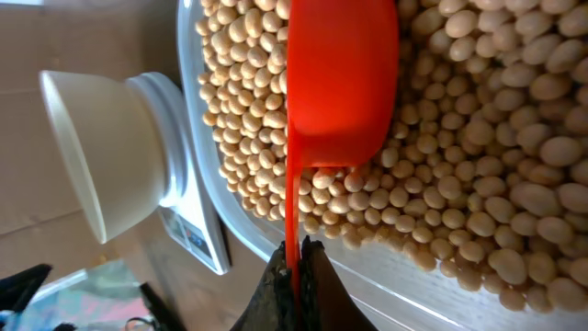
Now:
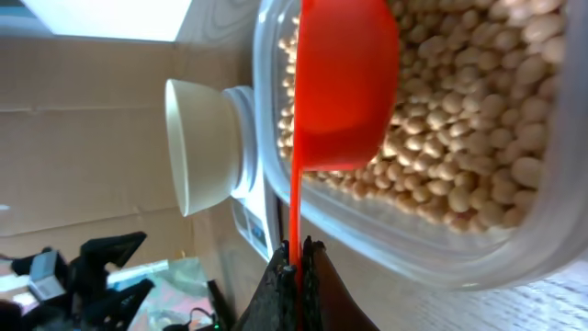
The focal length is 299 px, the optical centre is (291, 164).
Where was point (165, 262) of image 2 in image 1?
[82, 272]
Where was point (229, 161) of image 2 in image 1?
[151, 169]
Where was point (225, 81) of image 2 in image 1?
[125, 62]
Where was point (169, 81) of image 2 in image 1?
[44, 73]
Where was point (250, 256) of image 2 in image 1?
[190, 262]
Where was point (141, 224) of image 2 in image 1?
[40, 237]
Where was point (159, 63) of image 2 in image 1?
[24, 33]
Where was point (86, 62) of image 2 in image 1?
out of view
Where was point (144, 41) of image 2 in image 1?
out of view
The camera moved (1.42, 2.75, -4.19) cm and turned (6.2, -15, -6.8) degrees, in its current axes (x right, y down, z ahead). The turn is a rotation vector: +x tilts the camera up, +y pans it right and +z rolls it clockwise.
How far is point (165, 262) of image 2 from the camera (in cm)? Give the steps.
In image 1: (82, 272)
Lens distortion: small
Without the rotation = (82, 272) rotated by (-6.2, 15, 6.8) degrees = (166, 273)
Shift in y = 273 − 262 = 11 px
Pixels from centre = 273 − 164 = 109 px
Depth = (focal length × move down − pixels from centre × move ahead) / shift = (299 × 2.75 − 109 × (-4.19)) / 11 = (822.25 − (-456.71)) / 11 = 1278.96 / 11 = 116.3 cm
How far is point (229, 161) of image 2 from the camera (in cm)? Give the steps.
In image 1: (151, 169)
Lens distortion: small
Without the rotation = (151, 169) rotated by (-6.2, 15, 6.8) degrees = (236, 189)
Shift in y = 189 − 161 = 28 px
Pixels from centre = 189 − 164 = 25 px
Depth = (focal length × move down − pixels from centre × move ahead) / shift = (299 × 2.75 − 25 × (-4.19)) / 28 = (822.25 − (-104.75)) / 28 = 927 / 28 = 33.1 cm
